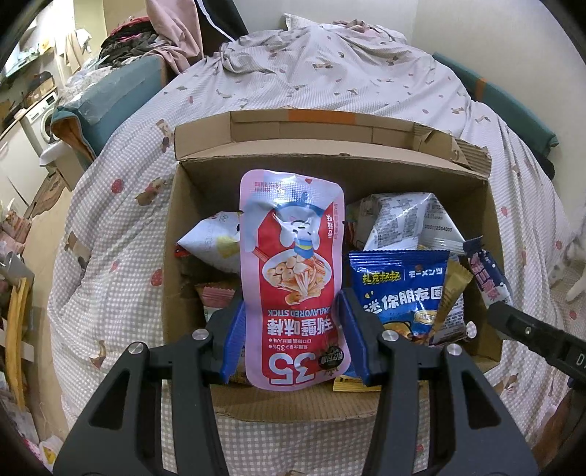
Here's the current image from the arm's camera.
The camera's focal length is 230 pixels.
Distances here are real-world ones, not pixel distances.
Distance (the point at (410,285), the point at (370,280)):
1 inch
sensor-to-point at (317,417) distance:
4 inches
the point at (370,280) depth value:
5 inches
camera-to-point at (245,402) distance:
5 inches
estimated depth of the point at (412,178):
7 inches
